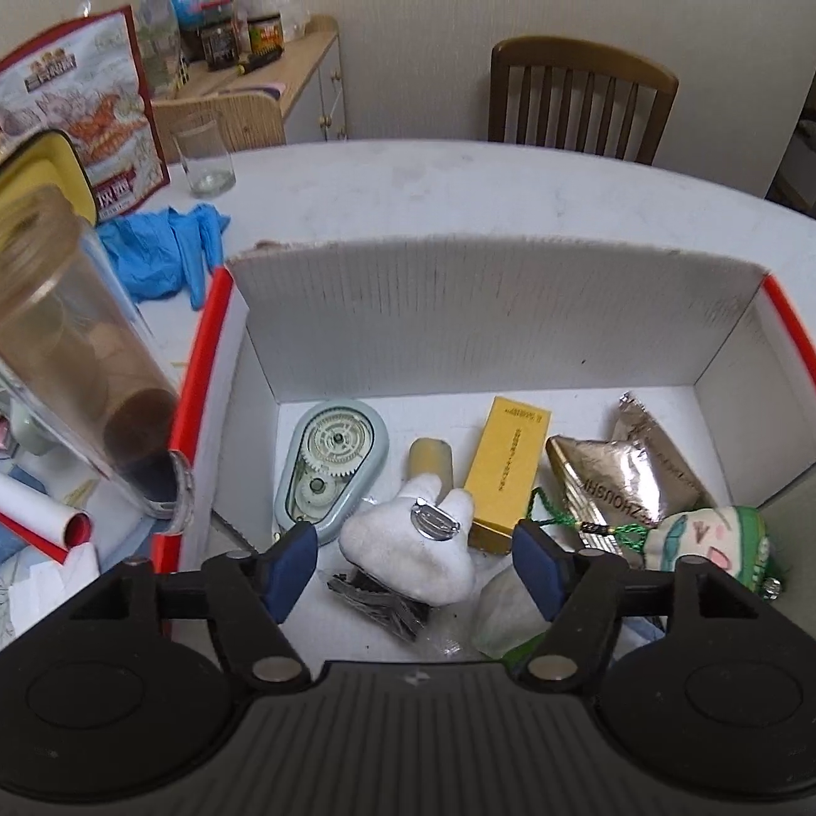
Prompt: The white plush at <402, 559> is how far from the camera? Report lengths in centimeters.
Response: 14.9 centimeters

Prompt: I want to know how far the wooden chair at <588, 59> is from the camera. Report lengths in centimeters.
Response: 76.1 centimeters

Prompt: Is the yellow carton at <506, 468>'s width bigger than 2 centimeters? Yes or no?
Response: yes

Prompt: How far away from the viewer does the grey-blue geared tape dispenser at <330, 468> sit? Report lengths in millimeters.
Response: 236 millimeters

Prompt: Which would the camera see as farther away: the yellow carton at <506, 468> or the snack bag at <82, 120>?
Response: the snack bag

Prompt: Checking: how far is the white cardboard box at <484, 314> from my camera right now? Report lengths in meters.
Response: 0.227 meters

